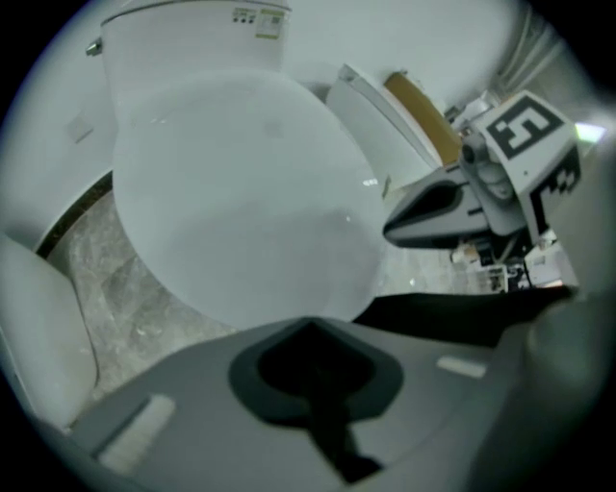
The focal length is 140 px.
Operator: Would you say the spot at (423,131) sits under 52 inches away from the camera?
Robot: Yes.
Operator: Give me the range from the camera to the spot at (387,129). (in inches)
Robot: 19.2 inches.
Operator: Estimate the camera's range to the spot at (389,236). (in inches)
Robot: 5.6 inches.
Operator: What is the depth value of the spot at (386,124) (inches)?
Robot: 18.7 inches.
Operator: How far does the spot at (313,319) lie from the point of view of this shot (inches)?
Robot: 4.0 inches.
Operator: Which one is less deep in the scene, the spot at (301,327) or the spot at (432,271)?
Robot: The spot at (301,327).
Operator: Please estimate how far the spot at (387,129) lies from the spot at (313,319). (in inches)
Robot: 30.3 inches.
